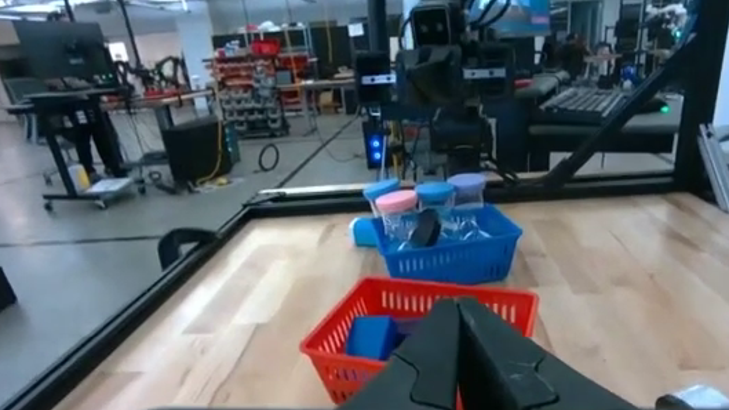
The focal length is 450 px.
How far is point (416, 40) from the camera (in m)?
0.522
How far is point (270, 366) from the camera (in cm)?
38.3
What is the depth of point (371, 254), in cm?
58.3
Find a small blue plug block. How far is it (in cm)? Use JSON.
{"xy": [374, 329], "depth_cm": 34.7}
